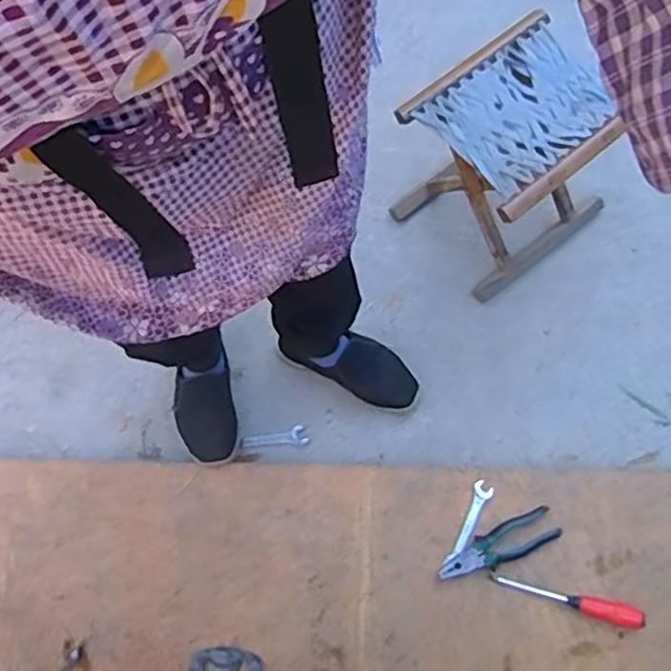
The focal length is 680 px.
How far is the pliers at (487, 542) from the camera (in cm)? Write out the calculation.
Edge pixels: (443, 565), (548, 512)
Real size across the view ≈ 17.8 cm
Apparent size = √((548 − 443)² + (565 − 512)²) = 118 px
Depth = focal length × real size / apparent size = 680 × 17.8 / 118 = 102.6 cm
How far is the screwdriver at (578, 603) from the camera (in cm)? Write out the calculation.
Edge pixels: (490, 577), (645, 622)
Real size across the view ≈ 23.7 cm
Apparent size = √((645 − 490)² + (622 − 577)²) = 161 px
Depth = focal length × real size / apparent size = 680 × 23.7 / 161 = 100.1 cm
